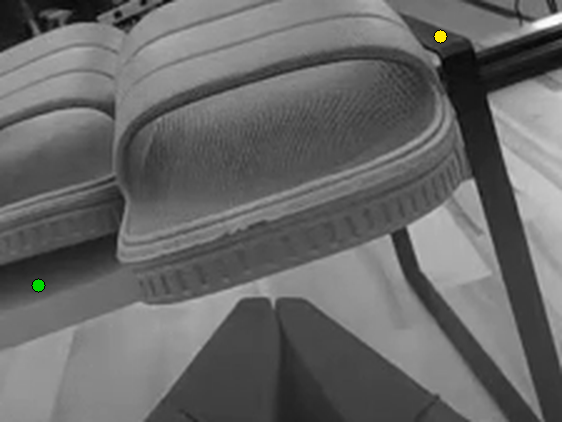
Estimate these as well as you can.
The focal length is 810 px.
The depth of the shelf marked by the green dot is 26.5 centimeters.
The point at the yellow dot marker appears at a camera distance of 26.4 centimeters.
